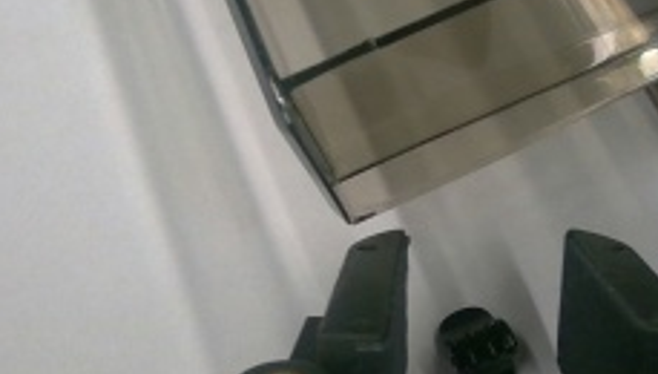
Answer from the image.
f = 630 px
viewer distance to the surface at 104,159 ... 13.5 centimetres
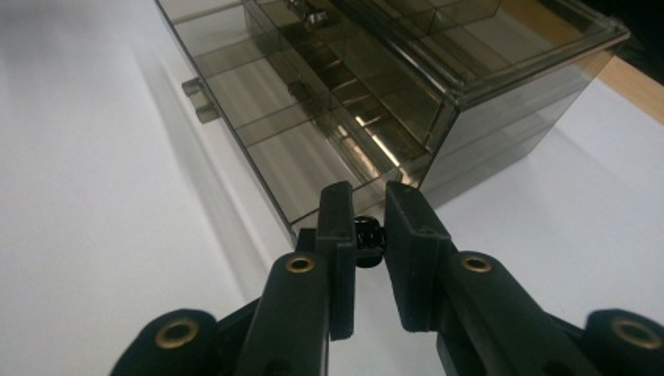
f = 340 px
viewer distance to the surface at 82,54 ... 29.0 centimetres
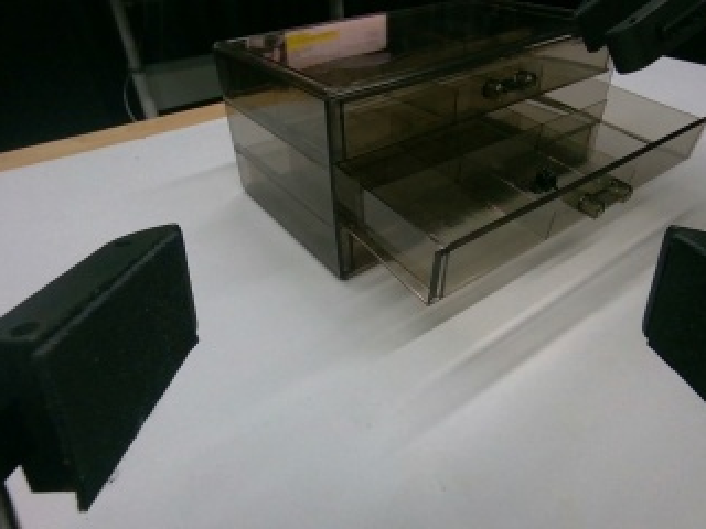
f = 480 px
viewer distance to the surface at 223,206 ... 35.4 centimetres
